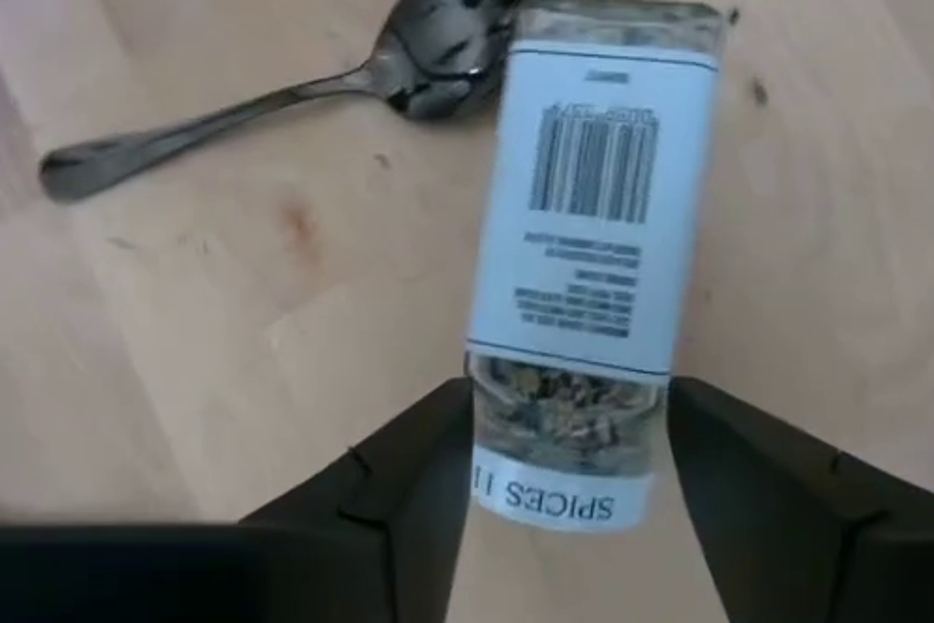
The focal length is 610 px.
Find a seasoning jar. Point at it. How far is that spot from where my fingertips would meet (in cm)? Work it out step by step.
Where the fingertips would meet: at (572, 399), depth ≈ 10.9 cm
Seasoning jar: at (610, 89), depth ≈ 11.5 cm
Forward = object depth − fingertip depth = 11.5 − 10.9 = 0.6 cm
Right of the fingertips ≈ 0.8 cm
Down from the fingertips ≈ -5.8 cm
Distance = √(forward² + right² + down²) = √(0.6² + 0.8² + (-5.8)²) = 5.9 cm
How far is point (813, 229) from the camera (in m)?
0.15
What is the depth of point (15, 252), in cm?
19.9
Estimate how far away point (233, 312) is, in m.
0.18
